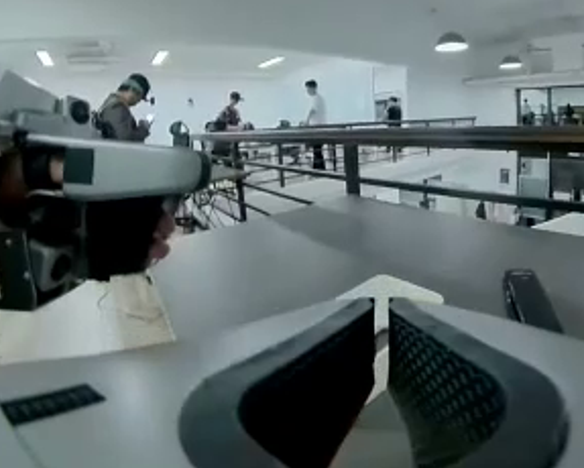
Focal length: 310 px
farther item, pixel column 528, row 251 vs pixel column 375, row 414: pixel column 528, row 251
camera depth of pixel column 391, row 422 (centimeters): 31.2
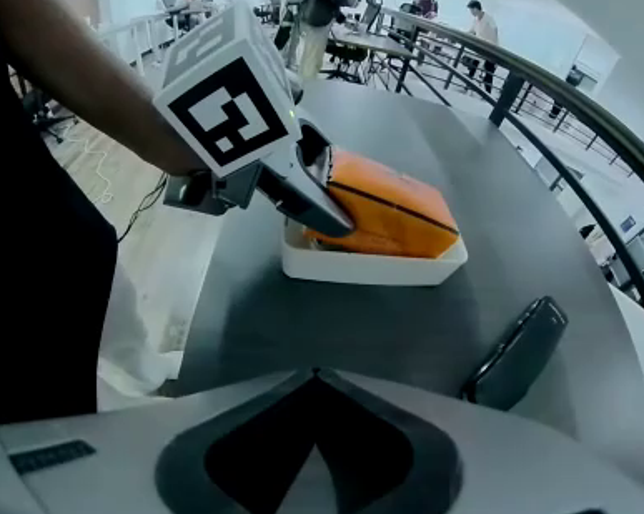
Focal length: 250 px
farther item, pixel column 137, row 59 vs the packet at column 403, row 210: pixel column 137, row 59
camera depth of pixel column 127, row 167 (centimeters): 147.9
